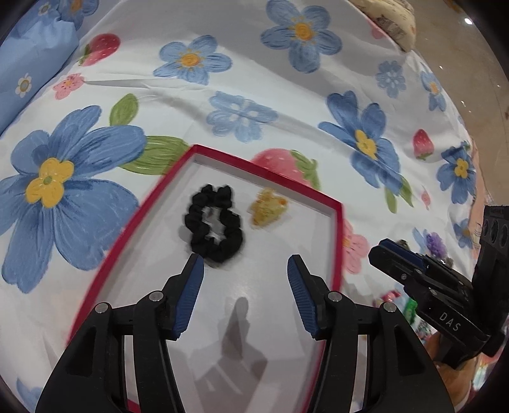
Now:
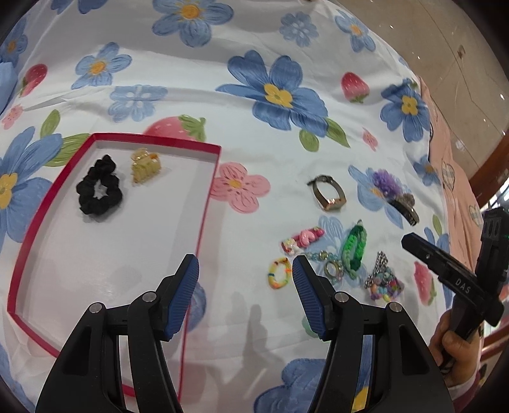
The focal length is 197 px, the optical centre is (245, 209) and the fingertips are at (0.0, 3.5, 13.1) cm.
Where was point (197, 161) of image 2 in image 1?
[315, 212]
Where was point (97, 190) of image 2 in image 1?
[214, 229]
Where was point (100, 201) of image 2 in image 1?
[220, 246]
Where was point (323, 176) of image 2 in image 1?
[401, 240]
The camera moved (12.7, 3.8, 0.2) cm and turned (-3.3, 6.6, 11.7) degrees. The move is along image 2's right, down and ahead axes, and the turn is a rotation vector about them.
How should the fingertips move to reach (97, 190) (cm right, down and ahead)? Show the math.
In image 1: (214, 229)
Lens distortion: too large to triangulate
Depth by eye ≈ 18.9 cm
Right of the camera ≈ -18.0 cm
Down from the camera ≈ -2.3 cm
Offset = (right, down, depth) − fingertips = (-18.0, -2.3, 18.9) − (0.0, 3.5, 13.1) = (-18.0, -5.8, 5.8) cm
Between the fingers? no
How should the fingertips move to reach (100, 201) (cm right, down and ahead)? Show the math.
In image 1: (220, 246)
Lens distortion: too large to triangulate
Depth by eye ≈ 17.9 cm
Right of the camera ≈ -16.5 cm
Down from the camera ≈ -0.9 cm
Offset = (right, down, depth) − fingertips = (-16.5, -0.9, 17.9) − (0.0, 3.5, 13.1) = (-16.5, -4.4, 4.8) cm
Between the fingers? no
